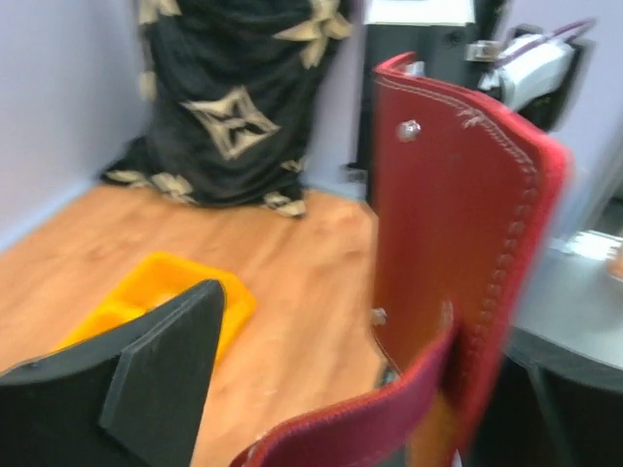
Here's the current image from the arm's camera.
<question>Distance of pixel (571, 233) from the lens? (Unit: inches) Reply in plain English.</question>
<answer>Maybe 34.0 in.</answer>
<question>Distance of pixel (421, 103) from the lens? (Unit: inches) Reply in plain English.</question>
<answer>Maybe 4.3 in.</answer>
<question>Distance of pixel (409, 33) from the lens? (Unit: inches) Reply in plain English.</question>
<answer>Maybe 8.8 in.</answer>
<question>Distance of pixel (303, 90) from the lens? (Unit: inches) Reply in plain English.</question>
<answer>Maybe 29.9 in.</answer>
